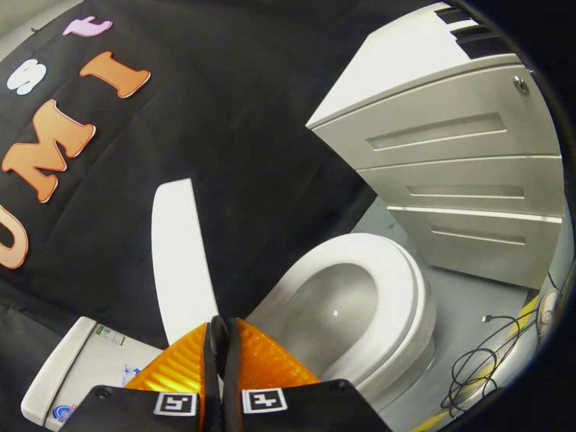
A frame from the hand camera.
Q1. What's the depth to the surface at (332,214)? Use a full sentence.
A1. Seen from the camera, the surface at (332,214) lies at a depth of 121.5 cm.

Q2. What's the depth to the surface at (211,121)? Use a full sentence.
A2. Seen from the camera, the surface at (211,121) lies at a depth of 93.2 cm.

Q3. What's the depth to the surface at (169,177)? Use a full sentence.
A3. Seen from the camera, the surface at (169,177) lies at a depth of 86.7 cm.

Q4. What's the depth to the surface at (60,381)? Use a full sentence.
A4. Seen from the camera, the surface at (60,381) lies at a depth of 20.0 cm.

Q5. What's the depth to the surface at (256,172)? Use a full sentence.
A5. Seen from the camera, the surface at (256,172) lies at a depth of 103.0 cm.

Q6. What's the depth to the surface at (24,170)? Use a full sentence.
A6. Seen from the camera, the surface at (24,170) lies at a depth of 56.1 cm.

